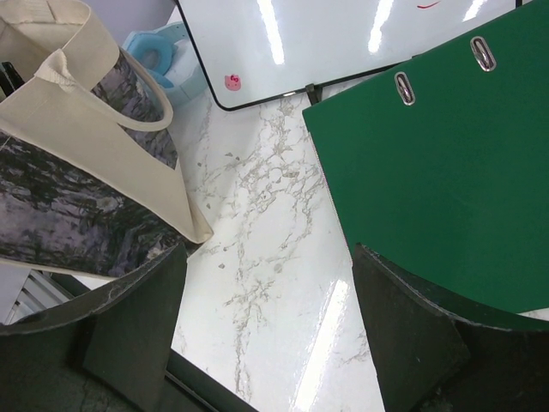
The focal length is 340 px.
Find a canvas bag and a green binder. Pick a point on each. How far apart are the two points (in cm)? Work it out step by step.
Canvas bag: pixel (94, 201), depth: about 42.9 cm
Green binder: pixel (435, 160), depth: about 35.2 cm
Gap in the image plane: about 40.3 cm
Depth gap = 42.9 - 35.2 = 7.7 cm
Total distance = sqrt(gap in the image plane^2 + depth gap^2) = sqrt(40.3^2 + 7.7^2) = 41.0 cm
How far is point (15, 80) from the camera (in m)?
0.34
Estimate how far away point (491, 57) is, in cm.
33.6
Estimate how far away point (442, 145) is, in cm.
35.0
